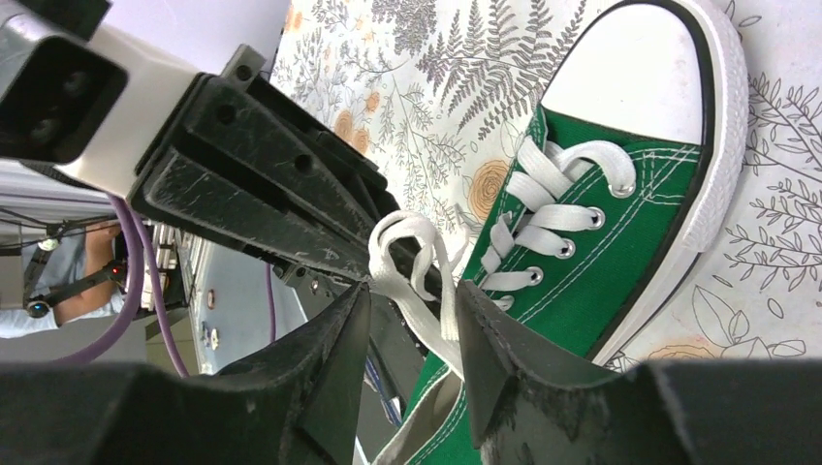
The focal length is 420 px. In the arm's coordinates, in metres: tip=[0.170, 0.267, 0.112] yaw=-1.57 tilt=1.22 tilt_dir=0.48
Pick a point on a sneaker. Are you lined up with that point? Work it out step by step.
Sneaker: pixel (600, 230)
Spot straight below the gripper: (508, 287)
Error right in the image ≈ 0.032 m
Error up in the image ≈ 0.023 m
Image right, in the arm's axes = (cos(yaw), sin(yaw)) = (cos(-1.57), sin(-1.57)) = (0.001, -1.000)
Image up, in the arm's axes = (-sin(yaw), cos(yaw)) = (1.000, 0.001)
Move = error right × image right + error up × image up = 0.032 × (0.001, -1.000) + 0.023 × (1.000, 0.001) = (0.023, -0.032) m
Target = tip + move = (0.170, 0.267) + (0.023, -0.032) = (0.193, 0.235) m
Distance to move = √(0.023² + (-0.032)²) = 0.039 m
Lined up (within 0.02 m)? 0.039 ≥ 0.02, so no
